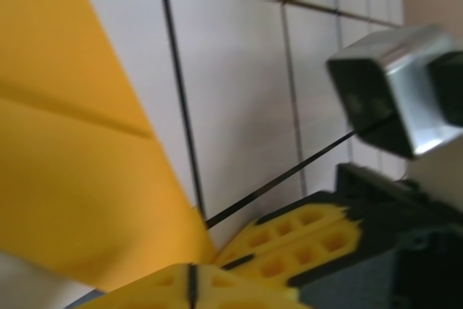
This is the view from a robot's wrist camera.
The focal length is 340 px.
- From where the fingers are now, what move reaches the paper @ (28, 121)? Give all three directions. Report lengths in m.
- Left by 0.042 metres / up by 0.042 metres / forward by 0.013 metres
